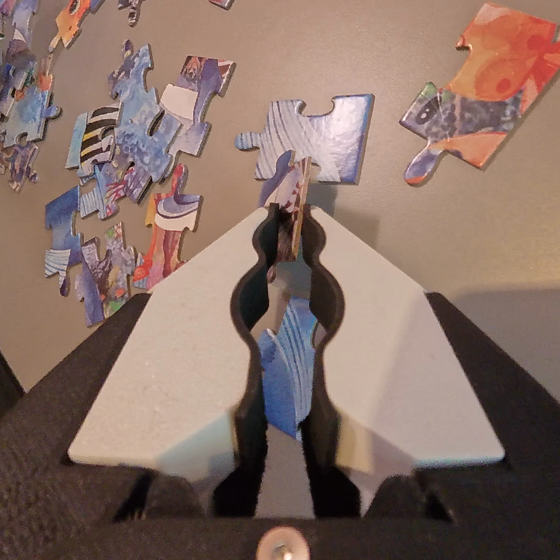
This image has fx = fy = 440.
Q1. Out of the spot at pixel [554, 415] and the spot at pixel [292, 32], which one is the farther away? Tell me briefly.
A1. The spot at pixel [292, 32], I'd say.

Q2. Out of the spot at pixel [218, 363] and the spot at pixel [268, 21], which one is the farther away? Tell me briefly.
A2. The spot at pixel [268, 21], I'd say.

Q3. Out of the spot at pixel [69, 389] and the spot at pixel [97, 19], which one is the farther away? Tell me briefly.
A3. The spot at pixel [97, 19], I'd say.

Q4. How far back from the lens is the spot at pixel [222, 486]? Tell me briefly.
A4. Looks like 0.170 m.

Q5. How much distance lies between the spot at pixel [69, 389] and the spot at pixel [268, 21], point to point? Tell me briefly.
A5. 0.181 m

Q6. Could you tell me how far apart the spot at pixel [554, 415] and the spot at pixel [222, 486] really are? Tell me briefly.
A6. Approximately 0.130 m.

